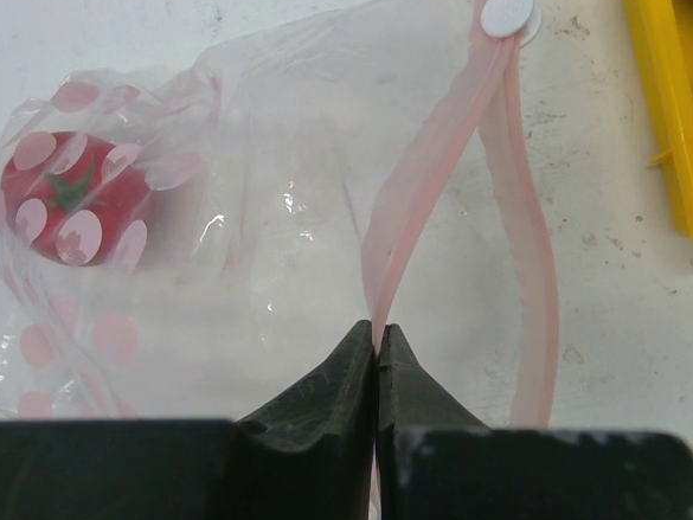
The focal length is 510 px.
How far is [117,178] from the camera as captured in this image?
315 mm

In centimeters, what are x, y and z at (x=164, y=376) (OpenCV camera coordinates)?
(-12.4, 8.0, 36.4)

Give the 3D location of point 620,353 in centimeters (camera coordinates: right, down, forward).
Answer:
(17.1, 5.8, 30.2)

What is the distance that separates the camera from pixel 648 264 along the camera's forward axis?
301 mm

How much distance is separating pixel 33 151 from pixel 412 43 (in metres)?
0.234

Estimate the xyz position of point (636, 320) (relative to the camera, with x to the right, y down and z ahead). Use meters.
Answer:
(0.181, 0.038, 0.301)

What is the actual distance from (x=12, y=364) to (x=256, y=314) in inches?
7.35

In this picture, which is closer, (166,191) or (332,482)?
(332,482)

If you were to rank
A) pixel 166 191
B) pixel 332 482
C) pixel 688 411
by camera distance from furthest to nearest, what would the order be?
pixel 166 191, pixel 688 411, pixel 332 482

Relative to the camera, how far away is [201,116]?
1.185ft

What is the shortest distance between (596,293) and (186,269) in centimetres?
27.1

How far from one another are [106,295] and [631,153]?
1.193ft

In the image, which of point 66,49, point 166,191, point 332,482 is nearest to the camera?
point 332,482

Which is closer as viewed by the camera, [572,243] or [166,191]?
[572,243]

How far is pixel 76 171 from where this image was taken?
30.2cm

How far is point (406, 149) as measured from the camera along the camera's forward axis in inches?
13.14

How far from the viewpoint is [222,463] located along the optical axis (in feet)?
0.117

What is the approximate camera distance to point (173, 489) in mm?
31

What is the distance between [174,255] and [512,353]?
0.236 metres

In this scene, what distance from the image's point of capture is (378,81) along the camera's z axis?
1.115ft

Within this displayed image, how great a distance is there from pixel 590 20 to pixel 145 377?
379 mm

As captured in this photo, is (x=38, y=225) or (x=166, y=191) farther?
(x=166, y=191)

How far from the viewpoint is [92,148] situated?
0.310 meters
